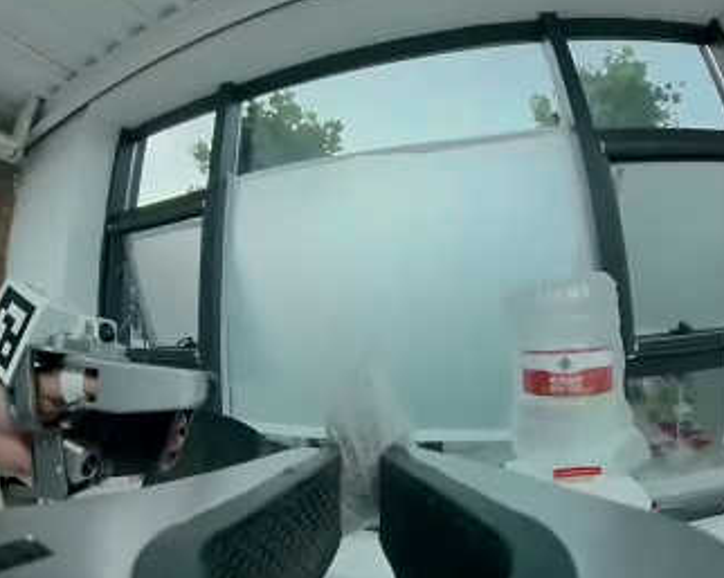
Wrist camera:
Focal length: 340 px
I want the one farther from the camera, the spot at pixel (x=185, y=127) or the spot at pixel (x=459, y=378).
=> The spot at pixel (x=185, y=127).
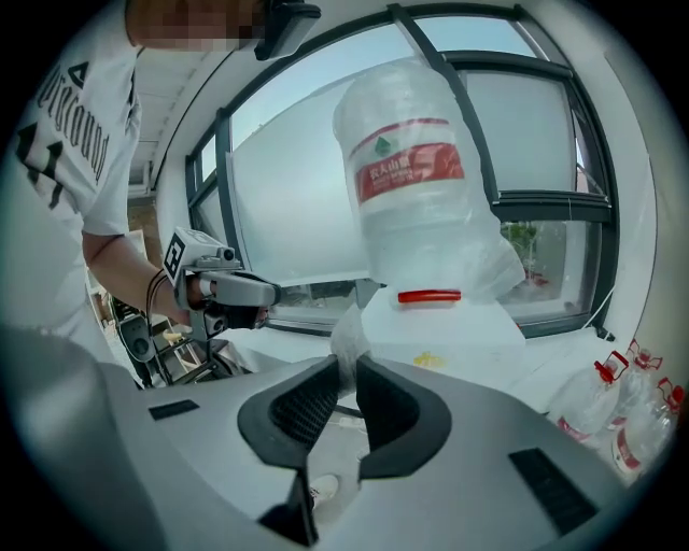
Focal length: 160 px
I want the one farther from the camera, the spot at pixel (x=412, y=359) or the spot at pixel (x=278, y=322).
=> The spot at pixel (x=278, y=322).
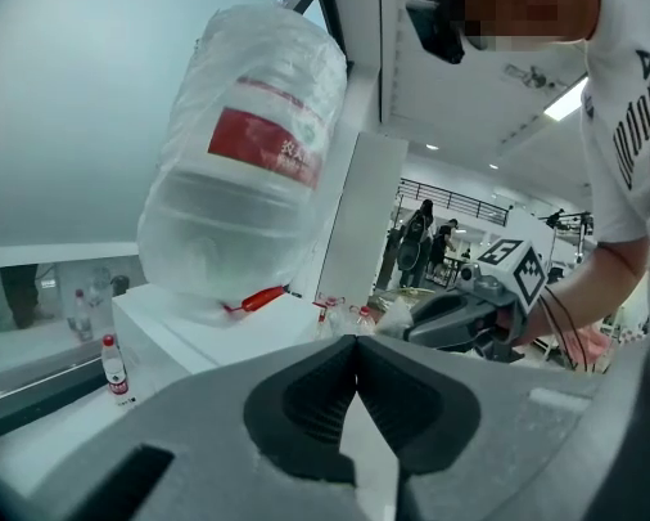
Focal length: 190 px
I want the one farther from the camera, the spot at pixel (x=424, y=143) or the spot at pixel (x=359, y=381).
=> The spot at pixel (x=424, y=143).
